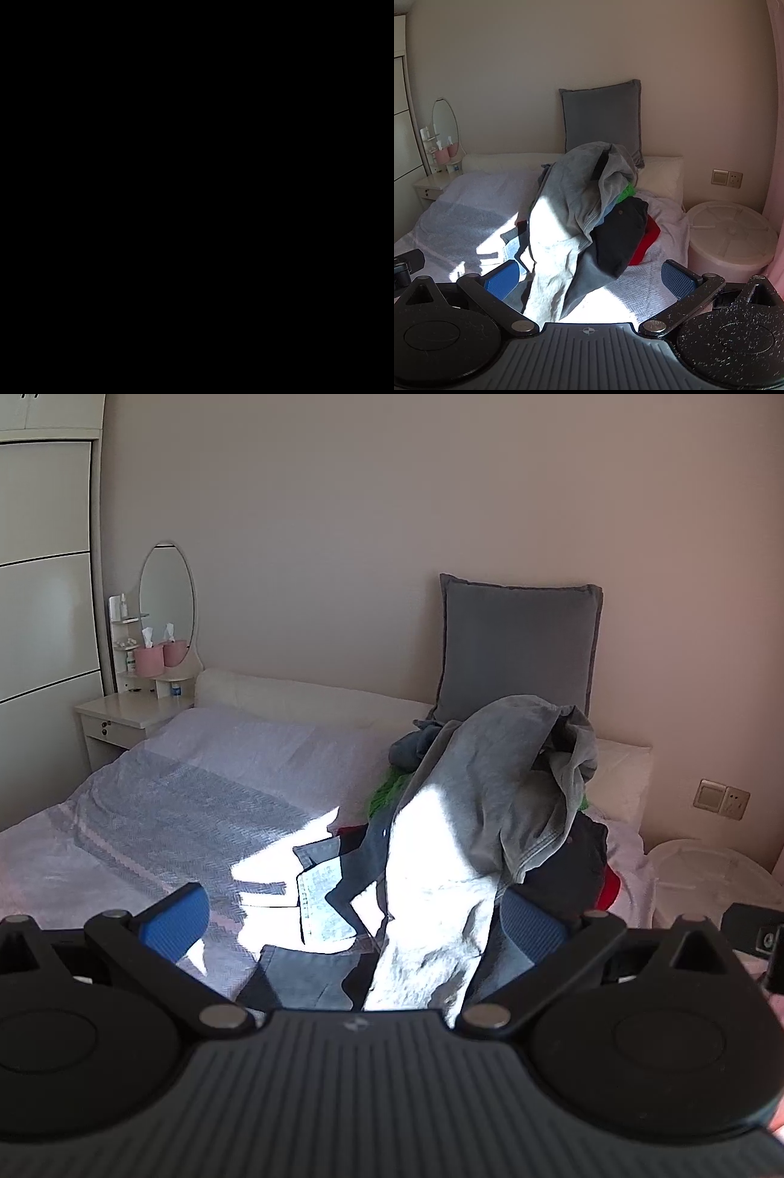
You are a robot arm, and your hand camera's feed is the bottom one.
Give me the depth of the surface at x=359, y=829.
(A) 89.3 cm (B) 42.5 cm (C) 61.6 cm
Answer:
A
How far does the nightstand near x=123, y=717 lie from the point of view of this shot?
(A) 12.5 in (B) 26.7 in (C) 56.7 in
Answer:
C
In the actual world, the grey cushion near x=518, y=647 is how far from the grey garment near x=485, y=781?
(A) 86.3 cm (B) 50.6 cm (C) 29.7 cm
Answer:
B
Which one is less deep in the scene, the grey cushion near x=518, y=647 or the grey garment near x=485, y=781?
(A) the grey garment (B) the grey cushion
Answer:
A
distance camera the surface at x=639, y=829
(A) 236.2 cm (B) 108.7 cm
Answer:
B
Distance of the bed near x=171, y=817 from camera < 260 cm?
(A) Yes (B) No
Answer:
A
